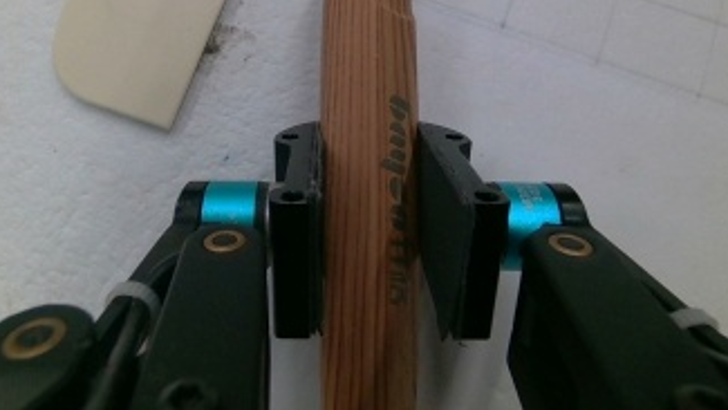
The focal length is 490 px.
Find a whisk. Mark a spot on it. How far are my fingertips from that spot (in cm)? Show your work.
Where the fingertips would meet: at (361, 172), depth ≈ 11.4 cm
Whisk: at (368, 175), depth ≈ 7.9 cm
Forward = object depth − fingertip depth = 7.9 − 11.4 = -3.5 cm
Right of the fingertips ≈ -0.2 cm
Down from the fingertips ≈ -0.2 cm
Total distance = √(forward² + right² + down²) = √((-3.5)² + (-0.2)² + (-0.2)²) = 3.5 cm
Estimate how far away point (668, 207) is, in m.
0.11
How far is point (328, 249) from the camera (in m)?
0.08
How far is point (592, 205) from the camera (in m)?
0.11
